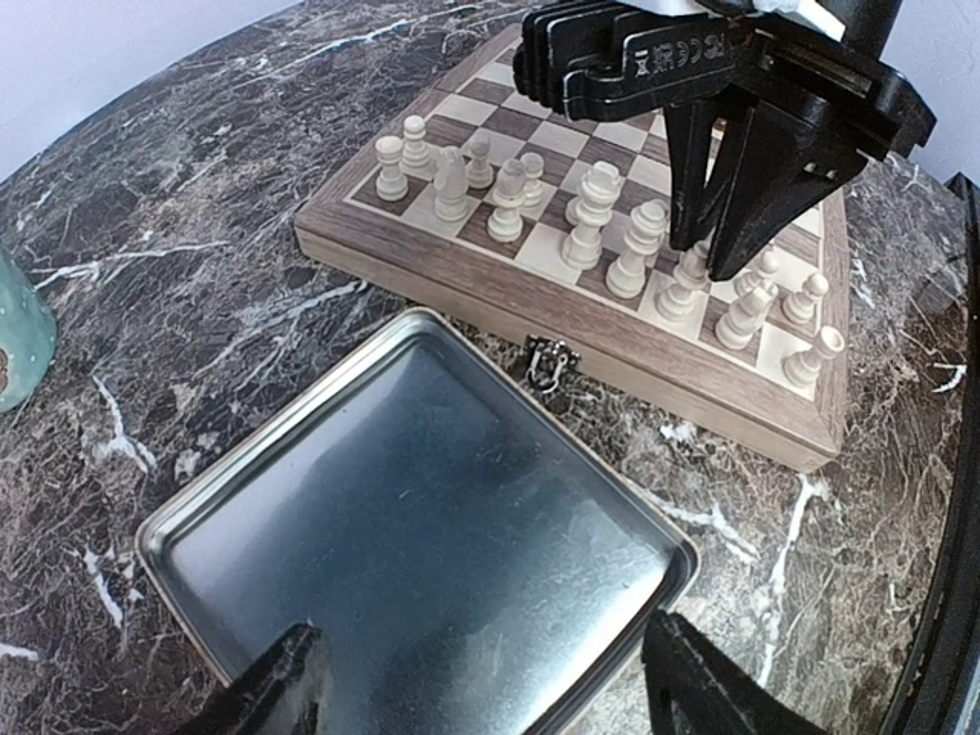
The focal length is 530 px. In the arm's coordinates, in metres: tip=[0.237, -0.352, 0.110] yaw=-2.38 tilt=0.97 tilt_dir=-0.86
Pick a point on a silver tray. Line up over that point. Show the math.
Silver tray: pixel (414, 513)
Going straight down, the gripper lands at: (468, 653)
Error right in the picture: about -0.022 m
Error up in the picture: about 0.055 m
Picture right, in the arm's axes = (cos(yaw), sin(yaw)) = (cos(-2.38), sin(-2.38)) = (-0.724, -0.690)
Picture up, in the arm's axes = (-sin(yaw), cos(yaw)) = (0.690, -0.724)
Move = error right * picture right + error up * picture up = -0.022 * (-0.724, -0.690) + 0.055 * (0.690, -0.724) = (0.054, -0.025) m
Target = tip + move = (0.237, -0.352) + (0.054, -0.025) = (0.291, -0.377) m
Length of the move = sqrt(0.054^2 + (-0.025)^2) = 0.060 m
Lined up already (within 0.02 m)? 0.060 >= 0.02, so no
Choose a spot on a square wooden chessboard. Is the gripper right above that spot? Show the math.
Square wooden chessboard: pixel (515, 290)
Going straight down, the gripper lands at: (468, 653)
Error right in the picture: about 0.020 m
Error up in the picture: about 0.148 m
Picture right, in the arm's axes = (cos(yaw), sin(yaw)) = (cos(-2.38), sin(-2.38)) = (-0.724, -0.690)
Picture up, in the arm's axes = (-sin(yaw), cos(yaw)) = (0.690, -0.724)
Move = error right * picture right + error up * picture up = 0.020 * (-0.724, -0.690) + 0.148 * (0.690, -0.724) = (0.088, -0.121) m
Target = tip + move = (0.237, -0.352) + (0.088, -0.121) = (0.325, -0.473) m
Length of the move = sqrt(0.088^2 + (-0.121)^2) = 0.150 m
Lined up (within 0.02 m)? 0.150 >= 0.02, so no
